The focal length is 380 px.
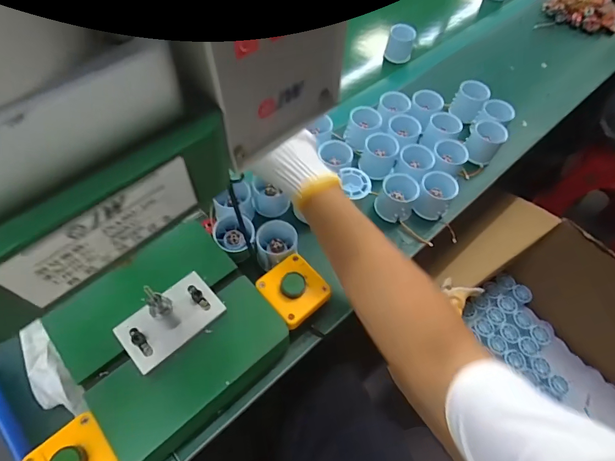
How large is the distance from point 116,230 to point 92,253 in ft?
0.043

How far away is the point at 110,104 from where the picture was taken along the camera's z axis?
0.133m

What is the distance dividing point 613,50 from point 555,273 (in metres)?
0.620

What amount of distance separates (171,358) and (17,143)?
306 mm

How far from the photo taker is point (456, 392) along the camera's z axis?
314mm

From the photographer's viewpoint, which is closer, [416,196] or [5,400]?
[5,400]

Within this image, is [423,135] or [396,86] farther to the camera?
[396,86]

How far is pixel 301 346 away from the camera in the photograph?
0.459m

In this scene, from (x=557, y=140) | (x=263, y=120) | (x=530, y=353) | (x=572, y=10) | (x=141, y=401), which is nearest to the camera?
(x=263, y=120)

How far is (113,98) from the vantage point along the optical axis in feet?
0.433

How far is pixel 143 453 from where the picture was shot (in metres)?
0.345

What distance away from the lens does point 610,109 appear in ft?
3.684

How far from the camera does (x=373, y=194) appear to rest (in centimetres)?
59.0

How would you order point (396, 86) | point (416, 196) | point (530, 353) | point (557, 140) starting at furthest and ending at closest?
point (557, 140) > point (530, 353) > point (396, 86) > point (416, 196)

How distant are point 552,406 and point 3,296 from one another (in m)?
0.344

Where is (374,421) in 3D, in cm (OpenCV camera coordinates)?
(10.6, 30.0, 59.3)

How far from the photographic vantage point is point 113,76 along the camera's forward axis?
12.7 centimetres

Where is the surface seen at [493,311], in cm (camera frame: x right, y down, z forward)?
(56.6, 24.6, 114.6)

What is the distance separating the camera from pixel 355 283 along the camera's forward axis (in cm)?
40.7

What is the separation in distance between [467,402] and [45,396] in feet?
1.391

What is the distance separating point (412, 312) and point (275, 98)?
271mm

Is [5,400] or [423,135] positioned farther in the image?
[423,135]

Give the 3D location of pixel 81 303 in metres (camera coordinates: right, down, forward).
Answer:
(-0.238, 0.078, 0.397)
